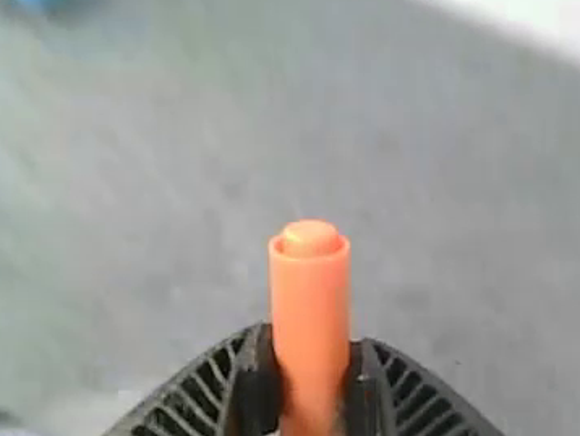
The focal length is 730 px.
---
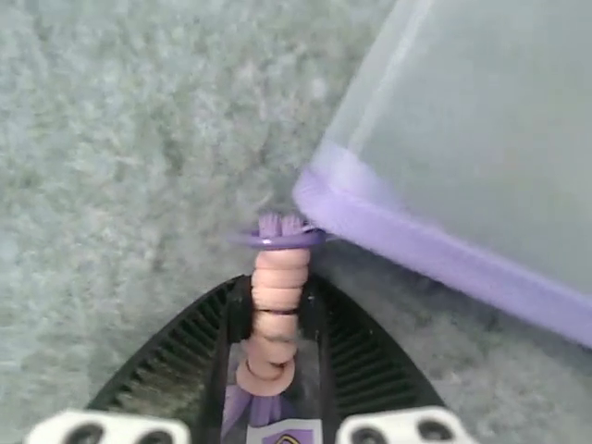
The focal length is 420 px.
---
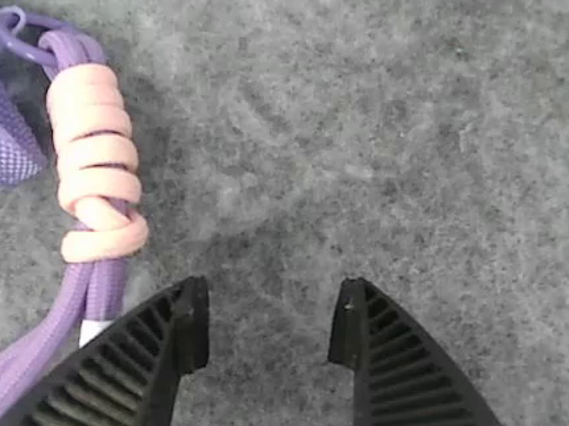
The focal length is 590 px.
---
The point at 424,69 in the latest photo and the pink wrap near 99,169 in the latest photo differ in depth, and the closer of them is the pink wrap near 99,169 in the latest photo.
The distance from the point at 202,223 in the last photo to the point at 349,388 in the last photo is 0.050 metres.
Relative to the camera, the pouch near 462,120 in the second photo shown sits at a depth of 0.116 metres.
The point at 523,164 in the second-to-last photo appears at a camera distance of 0.117 metres.
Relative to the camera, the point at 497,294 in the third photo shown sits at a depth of 0.140 metres.
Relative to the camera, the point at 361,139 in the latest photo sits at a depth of 0.141 metres.
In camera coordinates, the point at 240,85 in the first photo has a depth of 0.556 metres.
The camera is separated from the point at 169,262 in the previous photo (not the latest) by 0.130 metres.
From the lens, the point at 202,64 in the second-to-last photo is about 0.118 metres away.
